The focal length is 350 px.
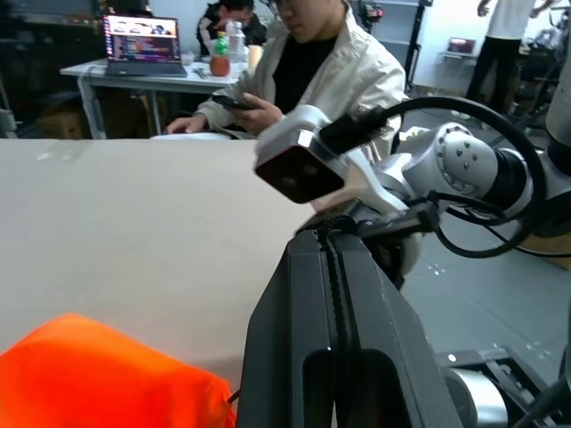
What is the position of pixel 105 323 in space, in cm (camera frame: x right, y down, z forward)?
(-14.1, 8.4, 27.3)

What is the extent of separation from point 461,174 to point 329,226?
7.65 inches

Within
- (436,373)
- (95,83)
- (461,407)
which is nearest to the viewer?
(436,373)

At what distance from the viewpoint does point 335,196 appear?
7.46 inches

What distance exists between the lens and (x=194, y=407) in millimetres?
178

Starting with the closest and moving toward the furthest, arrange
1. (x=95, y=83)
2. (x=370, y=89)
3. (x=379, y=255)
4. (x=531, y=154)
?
(x=379, y=255)
(x=531, y=154)
(x=370, y=89)
(x=95, y=83)

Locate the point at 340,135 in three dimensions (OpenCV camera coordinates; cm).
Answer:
(2.5, -3.8, 16.6)

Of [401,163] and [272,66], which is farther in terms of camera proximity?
[272,66]

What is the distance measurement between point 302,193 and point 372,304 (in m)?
0.132

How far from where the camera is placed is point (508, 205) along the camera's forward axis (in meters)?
0.263

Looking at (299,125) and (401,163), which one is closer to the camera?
(299,125)

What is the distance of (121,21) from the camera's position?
1.452 meters

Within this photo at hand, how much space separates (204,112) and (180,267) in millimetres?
845

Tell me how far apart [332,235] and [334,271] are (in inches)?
0.53

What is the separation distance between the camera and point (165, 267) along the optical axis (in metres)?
0.335

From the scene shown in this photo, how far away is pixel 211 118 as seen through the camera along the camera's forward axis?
1077mm

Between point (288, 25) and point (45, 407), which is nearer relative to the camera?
point (45, 407)

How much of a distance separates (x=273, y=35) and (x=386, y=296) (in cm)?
114.6

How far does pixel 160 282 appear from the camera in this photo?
319 mm

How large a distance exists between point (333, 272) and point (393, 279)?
0.100 m

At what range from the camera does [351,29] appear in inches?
35.33

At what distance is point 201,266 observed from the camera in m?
0.342

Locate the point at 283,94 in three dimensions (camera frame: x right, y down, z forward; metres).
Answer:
(-0.009, -0.346, 0.999)
